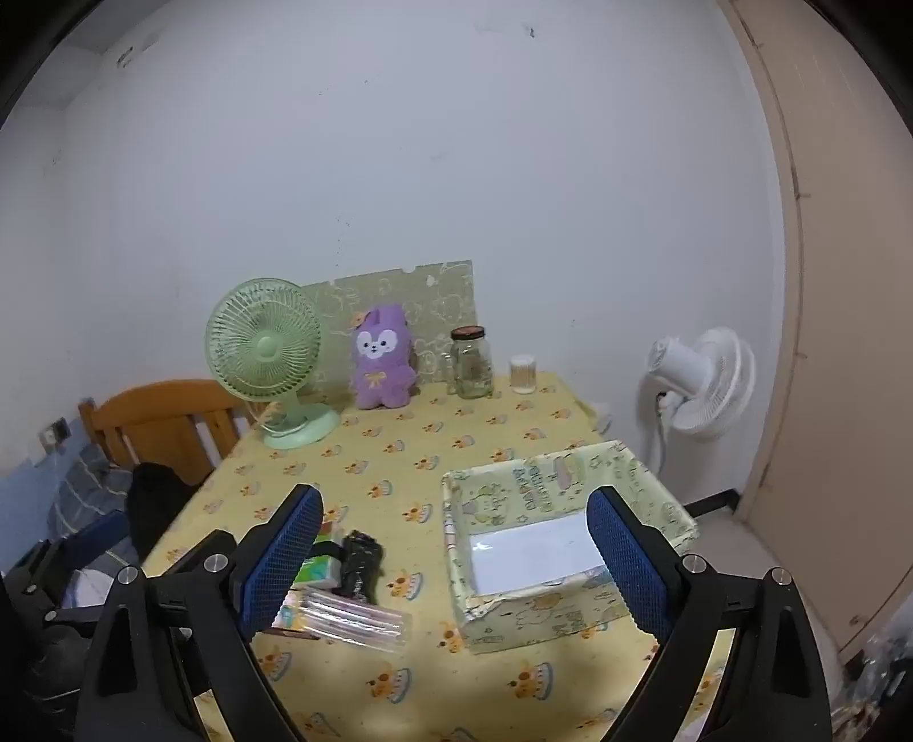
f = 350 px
The purple plush toy at (382, 379) and the white fan at (708, 377) are 73.8 centimetres apart.
The actual length of the purple plush toy at (382, 379) is close to 22.6 centimetres.
The estimated width of the purple plush toy at (382, 379) is 12.0 centimetres.
